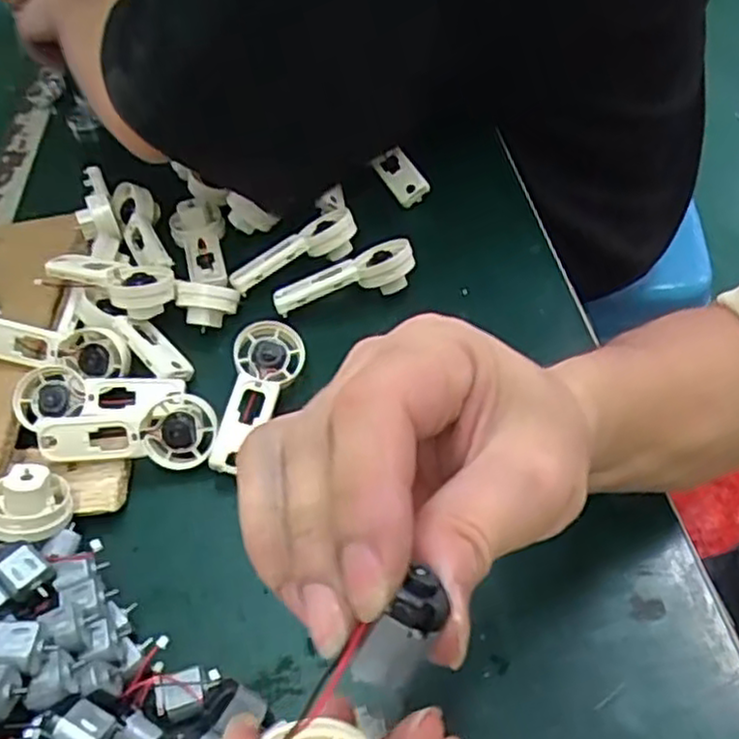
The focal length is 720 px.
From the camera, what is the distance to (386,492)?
147 mm

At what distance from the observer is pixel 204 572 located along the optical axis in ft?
1.19

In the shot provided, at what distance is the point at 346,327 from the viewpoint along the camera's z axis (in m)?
0.46

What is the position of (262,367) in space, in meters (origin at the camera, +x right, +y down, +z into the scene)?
(-0.062, -0.001, 0.416)

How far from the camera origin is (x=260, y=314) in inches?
19.07

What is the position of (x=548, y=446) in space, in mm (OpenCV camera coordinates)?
(48, 21, 193)

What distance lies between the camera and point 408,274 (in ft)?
1.51

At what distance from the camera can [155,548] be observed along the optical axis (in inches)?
14.57

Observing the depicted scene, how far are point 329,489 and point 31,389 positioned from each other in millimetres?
322

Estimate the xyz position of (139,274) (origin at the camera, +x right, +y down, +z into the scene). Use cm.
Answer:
(-14.2, -5.9, 44.6)

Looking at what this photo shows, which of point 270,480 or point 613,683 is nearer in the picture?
point 270,480

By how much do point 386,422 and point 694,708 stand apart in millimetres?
233

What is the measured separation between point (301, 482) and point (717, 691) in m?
0.24

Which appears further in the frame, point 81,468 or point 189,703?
point 81,468

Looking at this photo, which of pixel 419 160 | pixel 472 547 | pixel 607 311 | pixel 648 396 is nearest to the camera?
pixel 472 547

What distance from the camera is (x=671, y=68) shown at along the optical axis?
23.90 inches

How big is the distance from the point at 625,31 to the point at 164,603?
49.2 cm

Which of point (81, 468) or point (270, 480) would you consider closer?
point (270, 480)

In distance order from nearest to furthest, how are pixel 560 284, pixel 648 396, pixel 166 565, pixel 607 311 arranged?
pixel 648 396 < pixel 166 565 < pixel 560 284 < pixel 607 311

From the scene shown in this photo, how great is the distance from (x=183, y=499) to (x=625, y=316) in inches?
24.15

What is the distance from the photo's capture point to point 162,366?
0.43 meters

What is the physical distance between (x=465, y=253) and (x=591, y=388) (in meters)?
0.25

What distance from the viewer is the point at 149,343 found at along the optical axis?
435 millimetres
